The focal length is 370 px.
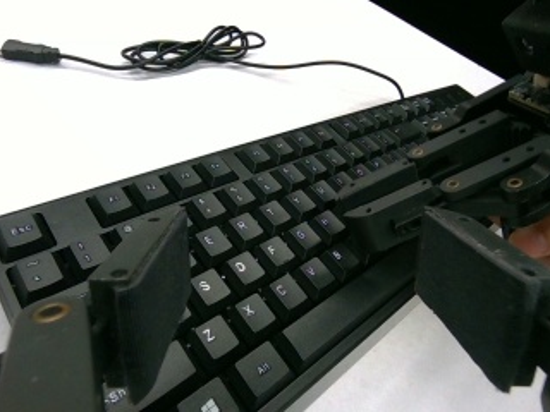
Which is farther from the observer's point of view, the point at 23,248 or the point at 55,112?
the point at 55,112

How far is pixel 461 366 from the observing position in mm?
185

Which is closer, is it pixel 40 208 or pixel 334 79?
pixel 40 208

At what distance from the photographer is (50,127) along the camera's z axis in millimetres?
223

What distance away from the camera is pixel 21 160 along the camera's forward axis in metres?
0.201

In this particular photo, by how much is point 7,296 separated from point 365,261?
154mm

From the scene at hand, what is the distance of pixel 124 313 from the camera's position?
6.9 cm

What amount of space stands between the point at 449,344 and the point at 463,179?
9.1 centimetres

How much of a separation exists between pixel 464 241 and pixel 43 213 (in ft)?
0.530

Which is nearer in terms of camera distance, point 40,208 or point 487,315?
point 487,315

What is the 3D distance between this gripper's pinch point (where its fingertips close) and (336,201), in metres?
0.106

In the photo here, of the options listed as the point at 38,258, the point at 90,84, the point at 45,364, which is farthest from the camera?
the point at 90,84

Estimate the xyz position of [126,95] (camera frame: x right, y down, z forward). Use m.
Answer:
(-0.106, -0.079, 0.265)

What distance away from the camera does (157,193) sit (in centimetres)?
18.0

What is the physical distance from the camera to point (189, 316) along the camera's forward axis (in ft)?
0.478

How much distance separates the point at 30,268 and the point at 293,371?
0.108m

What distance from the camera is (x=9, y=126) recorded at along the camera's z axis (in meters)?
0.215

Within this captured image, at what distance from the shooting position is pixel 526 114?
167 millimetres

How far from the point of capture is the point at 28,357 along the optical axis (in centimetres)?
5.7

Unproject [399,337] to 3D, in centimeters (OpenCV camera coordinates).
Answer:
(6.3, 6.6, 18.7)

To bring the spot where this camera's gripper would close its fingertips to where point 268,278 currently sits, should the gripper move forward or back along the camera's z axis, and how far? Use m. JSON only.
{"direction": "forward", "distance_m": 0.057}

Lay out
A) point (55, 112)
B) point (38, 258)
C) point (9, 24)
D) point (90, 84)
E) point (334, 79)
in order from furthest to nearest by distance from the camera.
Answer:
1. point (334, 79)
2. point (9, 24)
3. point (90, 84)
4. point (55, 112)
5. point (38, 258)

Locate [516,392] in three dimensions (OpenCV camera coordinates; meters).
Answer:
(0.119, 0.092, 0.182)

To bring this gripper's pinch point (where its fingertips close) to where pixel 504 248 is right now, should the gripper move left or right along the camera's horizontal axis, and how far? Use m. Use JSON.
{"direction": "right", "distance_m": 0.037}

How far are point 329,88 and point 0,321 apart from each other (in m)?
0.306

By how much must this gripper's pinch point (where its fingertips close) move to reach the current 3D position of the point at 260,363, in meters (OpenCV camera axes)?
(-0.015, 0.052, 0.028)
